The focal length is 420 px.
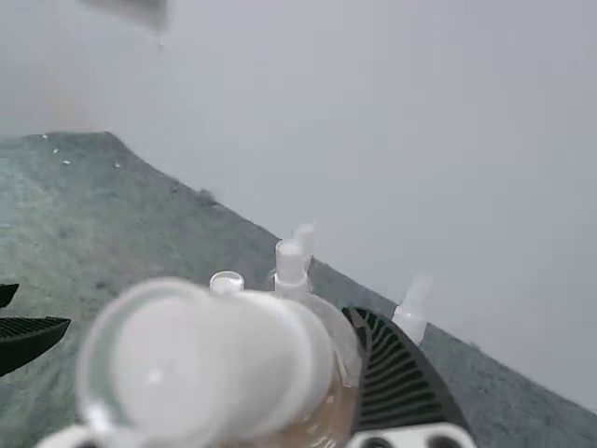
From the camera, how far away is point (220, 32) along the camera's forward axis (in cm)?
60.3

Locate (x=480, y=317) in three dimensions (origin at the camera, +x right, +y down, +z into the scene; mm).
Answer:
(232, 123, 562)

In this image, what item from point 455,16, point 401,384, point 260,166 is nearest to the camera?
point 401,384

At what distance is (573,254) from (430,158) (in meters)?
0.196

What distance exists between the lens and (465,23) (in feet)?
1.502

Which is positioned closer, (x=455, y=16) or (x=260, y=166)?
(x=455, y=16)

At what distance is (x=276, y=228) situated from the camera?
67.8cm

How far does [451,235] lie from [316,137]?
0.225m

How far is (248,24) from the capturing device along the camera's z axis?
1.903 feet

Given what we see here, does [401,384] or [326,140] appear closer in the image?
[401,384]

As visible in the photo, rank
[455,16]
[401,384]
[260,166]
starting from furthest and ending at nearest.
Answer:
[260,166]
[455,16]
[401,384]

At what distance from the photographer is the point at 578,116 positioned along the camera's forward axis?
17.08 inches

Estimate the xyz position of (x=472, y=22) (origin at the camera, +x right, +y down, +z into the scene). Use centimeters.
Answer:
(17.8, -21.8, 45.5)

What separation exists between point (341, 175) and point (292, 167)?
0.262 feet

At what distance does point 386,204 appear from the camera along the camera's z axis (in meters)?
0.575

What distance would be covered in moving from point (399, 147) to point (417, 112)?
4.8 cm

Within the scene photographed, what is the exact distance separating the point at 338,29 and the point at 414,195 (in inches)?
9.08

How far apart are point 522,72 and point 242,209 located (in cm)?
44.1

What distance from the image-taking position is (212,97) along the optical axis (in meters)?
0.639

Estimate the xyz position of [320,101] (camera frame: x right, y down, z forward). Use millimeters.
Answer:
(18, -167, 566)

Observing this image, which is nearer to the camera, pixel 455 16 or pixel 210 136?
pixel 455 16

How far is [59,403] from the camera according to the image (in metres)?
0.328

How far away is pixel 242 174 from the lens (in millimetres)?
670
